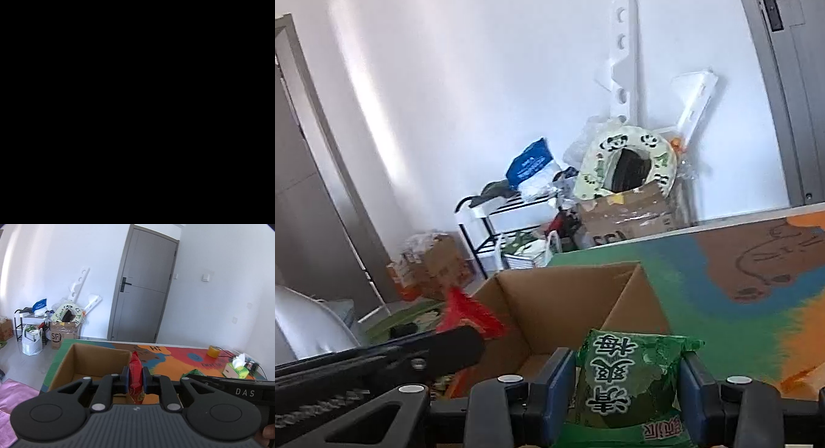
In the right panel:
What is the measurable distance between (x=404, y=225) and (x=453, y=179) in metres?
0.569

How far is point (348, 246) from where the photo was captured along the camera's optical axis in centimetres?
276.3

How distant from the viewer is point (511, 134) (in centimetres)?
226.5

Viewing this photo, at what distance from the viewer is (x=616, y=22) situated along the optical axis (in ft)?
5.955

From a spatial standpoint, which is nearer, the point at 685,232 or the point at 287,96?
the point at 685,232

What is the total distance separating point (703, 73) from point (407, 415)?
1.854 metres

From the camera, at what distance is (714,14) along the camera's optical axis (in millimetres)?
1642

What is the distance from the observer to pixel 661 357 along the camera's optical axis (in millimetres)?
126

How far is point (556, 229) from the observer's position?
2.089m

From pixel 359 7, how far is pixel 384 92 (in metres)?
0.546

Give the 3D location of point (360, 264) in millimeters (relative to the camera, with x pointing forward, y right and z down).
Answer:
(2822, -1254, 243)

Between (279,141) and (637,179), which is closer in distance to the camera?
(637,179)

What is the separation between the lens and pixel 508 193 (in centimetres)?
230.2

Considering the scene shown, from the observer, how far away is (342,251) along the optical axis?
272.5 centimetres

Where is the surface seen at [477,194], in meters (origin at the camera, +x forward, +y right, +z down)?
(2.534, -0.411, -0.166)

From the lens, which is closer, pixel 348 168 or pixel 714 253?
pixel 714 253

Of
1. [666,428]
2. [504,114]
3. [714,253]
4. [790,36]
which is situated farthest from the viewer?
[504,114]

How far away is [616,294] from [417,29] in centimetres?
228.6

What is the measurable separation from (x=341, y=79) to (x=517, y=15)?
128.9 cm

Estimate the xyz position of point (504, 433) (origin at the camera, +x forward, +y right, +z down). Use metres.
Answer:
(0.077, -0.009, 0.038)

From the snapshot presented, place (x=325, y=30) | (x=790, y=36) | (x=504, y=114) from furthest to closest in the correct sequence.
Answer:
(x=325, y=30) → (x=504, y=114) → (x=790, y=36)

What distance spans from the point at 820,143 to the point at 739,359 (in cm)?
172.2

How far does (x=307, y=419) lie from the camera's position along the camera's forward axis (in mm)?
114
